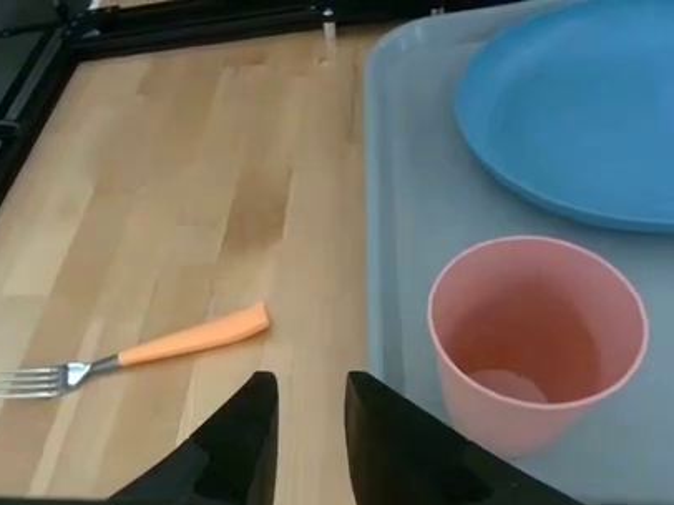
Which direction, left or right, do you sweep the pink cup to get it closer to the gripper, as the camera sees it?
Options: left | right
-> left
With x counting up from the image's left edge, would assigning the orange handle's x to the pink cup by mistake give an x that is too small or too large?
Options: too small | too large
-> too small
